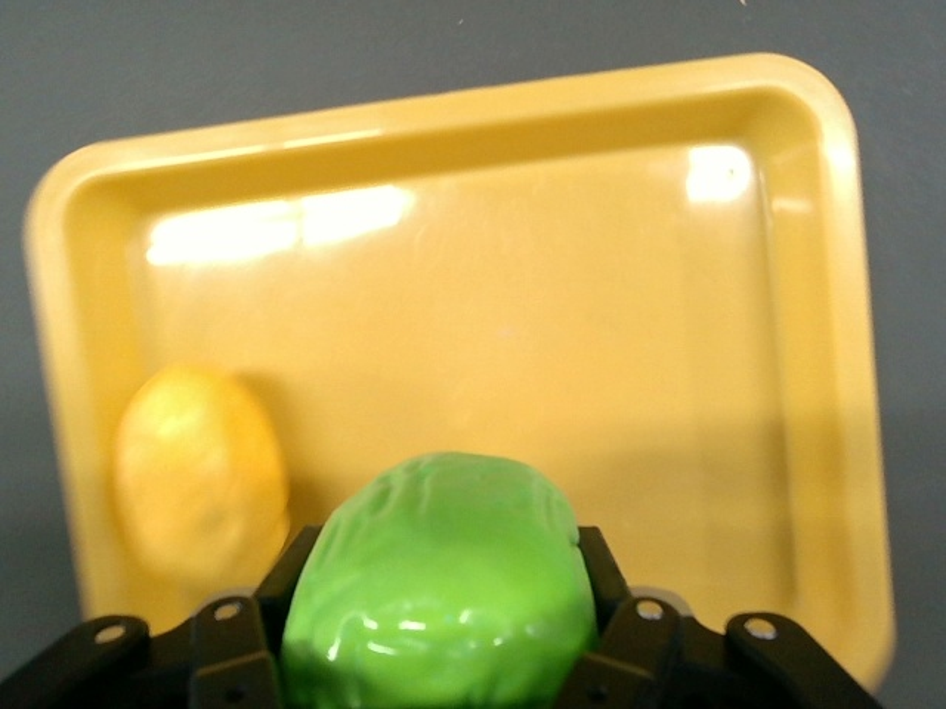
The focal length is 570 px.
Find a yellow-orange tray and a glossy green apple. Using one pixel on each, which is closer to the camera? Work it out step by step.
Yellow-orange tray: at (800, 368), depth ≈ 23.9 cm
Glossy green apple: at (433, 578), depth ≈ 10.3 cm
Compare the depths: 10.3 < 23.9
Answer: glossy green apple
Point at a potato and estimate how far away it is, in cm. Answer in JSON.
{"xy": [195, 470], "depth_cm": 21.4}
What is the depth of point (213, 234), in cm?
25.3
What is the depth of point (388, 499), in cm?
12.5
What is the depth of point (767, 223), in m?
0.244
